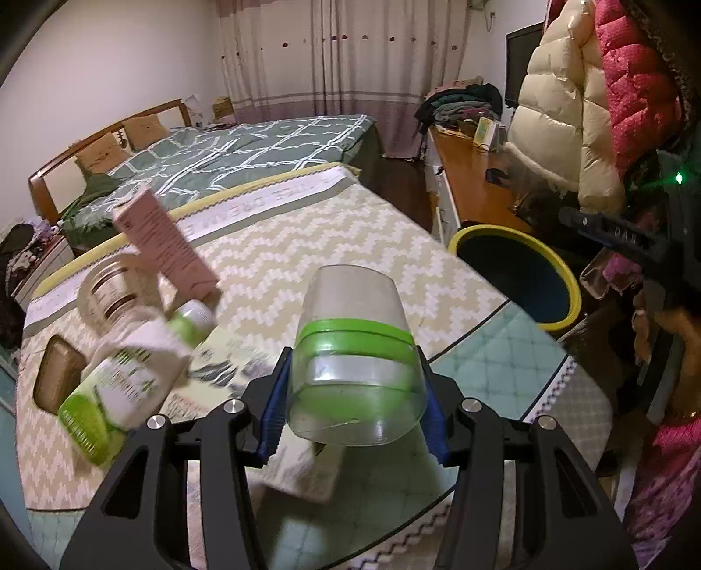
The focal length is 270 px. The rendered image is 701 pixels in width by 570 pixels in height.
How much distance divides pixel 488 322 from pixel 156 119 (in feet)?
9.719

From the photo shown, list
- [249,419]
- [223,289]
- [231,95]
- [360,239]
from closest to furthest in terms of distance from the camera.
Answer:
1. [249,419]
2. [223,289]
3. [360,239]
4. [231,95]

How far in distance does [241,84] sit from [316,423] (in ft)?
12.043

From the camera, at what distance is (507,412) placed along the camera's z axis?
159 mm

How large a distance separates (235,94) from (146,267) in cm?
354.4

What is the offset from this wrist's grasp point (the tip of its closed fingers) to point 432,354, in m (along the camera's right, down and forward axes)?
(0.067, 0.017, 0.070)

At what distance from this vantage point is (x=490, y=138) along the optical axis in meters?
1.275

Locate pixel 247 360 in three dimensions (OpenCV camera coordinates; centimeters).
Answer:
(-6.6, 4.7, 16.4)

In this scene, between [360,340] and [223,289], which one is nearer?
[360,340]

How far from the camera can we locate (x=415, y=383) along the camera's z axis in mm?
81

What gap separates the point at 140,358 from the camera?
0.433 ft

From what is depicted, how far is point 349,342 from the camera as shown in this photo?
86 millimetres

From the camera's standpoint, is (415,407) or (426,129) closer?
(415,407)

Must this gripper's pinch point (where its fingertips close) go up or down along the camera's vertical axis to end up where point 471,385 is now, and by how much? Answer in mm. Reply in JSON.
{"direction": "down", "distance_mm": 38}

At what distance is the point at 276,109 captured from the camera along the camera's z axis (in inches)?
102.07

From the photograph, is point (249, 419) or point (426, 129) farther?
point (426, 129)

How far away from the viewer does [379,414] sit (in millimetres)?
77

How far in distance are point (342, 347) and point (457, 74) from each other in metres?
3.295

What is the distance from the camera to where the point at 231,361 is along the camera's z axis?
162mm

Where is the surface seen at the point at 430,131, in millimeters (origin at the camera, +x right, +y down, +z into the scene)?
(618, -1176, 1692)

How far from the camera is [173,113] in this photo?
1.952 m

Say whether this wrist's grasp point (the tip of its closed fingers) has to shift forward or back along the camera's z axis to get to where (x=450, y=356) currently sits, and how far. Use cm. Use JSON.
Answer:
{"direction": "forward", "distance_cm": 6.8}

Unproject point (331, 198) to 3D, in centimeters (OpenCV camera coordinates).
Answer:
(-2.4, -13.4, 38.4)

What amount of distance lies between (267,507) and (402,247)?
11.01 inches

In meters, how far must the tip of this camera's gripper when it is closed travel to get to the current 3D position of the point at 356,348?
0.049

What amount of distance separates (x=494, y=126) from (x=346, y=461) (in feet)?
5.751

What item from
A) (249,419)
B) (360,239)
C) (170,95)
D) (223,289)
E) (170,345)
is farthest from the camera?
(170,95)
